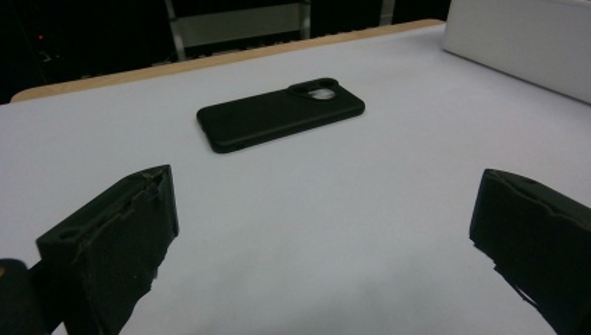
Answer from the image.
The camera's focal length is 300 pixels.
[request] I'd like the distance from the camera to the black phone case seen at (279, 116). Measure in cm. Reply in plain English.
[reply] Close to 29.8 centimetres.
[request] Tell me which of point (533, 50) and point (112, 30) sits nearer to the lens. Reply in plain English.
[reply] Point (533, 50) is closer.
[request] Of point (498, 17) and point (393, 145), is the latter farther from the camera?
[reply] no
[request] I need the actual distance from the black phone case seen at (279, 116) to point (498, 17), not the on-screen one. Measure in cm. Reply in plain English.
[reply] About 31.6 centimetres apart.
